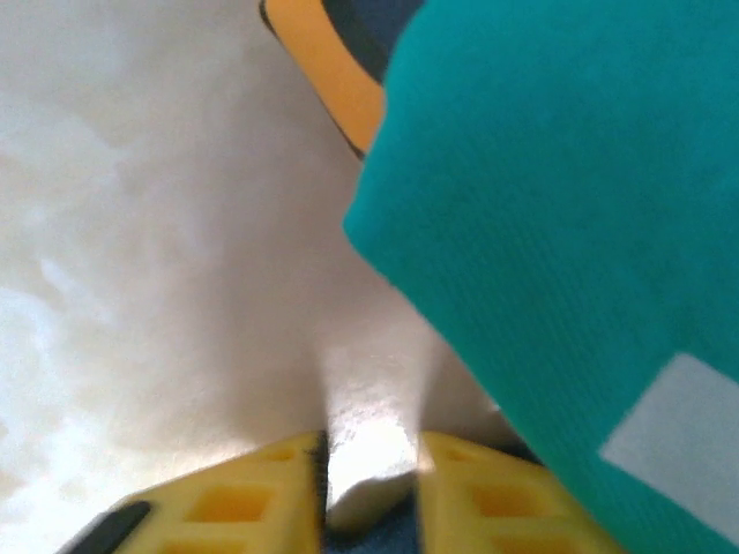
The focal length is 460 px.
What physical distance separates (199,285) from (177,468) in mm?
42

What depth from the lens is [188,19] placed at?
65 mm

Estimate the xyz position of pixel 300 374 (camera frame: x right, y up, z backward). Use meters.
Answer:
(-0.013, -0.018, -0.087)

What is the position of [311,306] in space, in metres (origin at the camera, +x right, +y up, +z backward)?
(-0.011, -0.004, -0.082)

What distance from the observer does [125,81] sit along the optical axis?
2.67 inches

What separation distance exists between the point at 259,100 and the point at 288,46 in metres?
0.011

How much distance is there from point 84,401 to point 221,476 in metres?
0.037

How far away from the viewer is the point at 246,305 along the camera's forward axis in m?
0.082

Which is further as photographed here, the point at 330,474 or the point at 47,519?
the point at 47,519

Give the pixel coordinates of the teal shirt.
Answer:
(554, 231)

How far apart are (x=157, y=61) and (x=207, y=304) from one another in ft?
0.130

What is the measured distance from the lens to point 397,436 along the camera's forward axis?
0.093 meters

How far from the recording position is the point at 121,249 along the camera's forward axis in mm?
77

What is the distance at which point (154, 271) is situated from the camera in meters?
0.079

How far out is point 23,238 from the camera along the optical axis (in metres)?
0.076

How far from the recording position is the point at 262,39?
0.066 m

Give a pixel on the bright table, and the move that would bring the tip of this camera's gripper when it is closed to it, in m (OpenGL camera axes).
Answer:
[140, 231], offset (-0.039, 0.044, 0.017)

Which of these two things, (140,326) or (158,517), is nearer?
(158,517)
